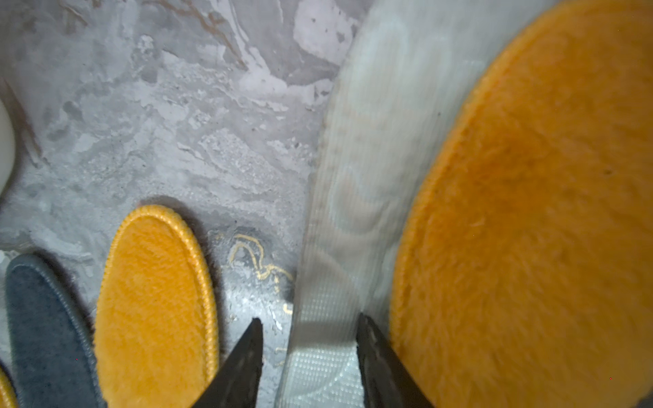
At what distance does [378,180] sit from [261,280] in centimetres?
7.2

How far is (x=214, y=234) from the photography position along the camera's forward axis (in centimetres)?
11.7

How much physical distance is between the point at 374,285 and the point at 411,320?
0.019 meters

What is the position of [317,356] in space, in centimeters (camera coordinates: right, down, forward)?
(0.2, 6.9, 10.8)

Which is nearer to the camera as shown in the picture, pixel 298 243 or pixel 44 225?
pixel 298 243

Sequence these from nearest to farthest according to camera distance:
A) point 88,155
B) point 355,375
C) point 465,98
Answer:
point 465,98 < point 355,375 < point 88,155

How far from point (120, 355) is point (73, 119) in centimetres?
12.8

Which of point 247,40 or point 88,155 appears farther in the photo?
point 88,155

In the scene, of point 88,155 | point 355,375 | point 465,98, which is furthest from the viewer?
point 88,155

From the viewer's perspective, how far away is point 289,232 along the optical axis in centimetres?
10.8

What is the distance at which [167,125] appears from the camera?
0.116 metres

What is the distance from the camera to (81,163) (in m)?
0.132

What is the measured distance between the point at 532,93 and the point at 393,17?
0.180ft

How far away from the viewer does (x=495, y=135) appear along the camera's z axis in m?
0.082

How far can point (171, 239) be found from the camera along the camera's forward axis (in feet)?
0.378

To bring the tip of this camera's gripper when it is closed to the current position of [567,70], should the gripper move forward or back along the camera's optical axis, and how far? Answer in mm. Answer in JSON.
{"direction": "back", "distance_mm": 21}

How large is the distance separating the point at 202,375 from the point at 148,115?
12.9 cm

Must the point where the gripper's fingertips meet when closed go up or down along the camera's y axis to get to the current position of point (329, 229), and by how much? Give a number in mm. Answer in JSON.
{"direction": "up", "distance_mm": 39}

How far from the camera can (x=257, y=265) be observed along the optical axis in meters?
0.114

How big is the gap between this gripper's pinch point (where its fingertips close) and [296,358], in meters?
0.025

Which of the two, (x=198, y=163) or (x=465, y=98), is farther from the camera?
(x=198, y=163)

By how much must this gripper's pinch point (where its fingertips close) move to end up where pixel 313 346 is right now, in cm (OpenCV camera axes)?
(-0.1, 1.3, 1.2)

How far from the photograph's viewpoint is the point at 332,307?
0.104 meters

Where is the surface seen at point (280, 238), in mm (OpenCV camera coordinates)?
(-16, 17, 109)

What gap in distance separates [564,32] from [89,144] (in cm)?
21.7

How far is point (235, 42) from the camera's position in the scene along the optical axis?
10.2cm

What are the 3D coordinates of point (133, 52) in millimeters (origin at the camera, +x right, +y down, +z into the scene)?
(-91, -70, 115)
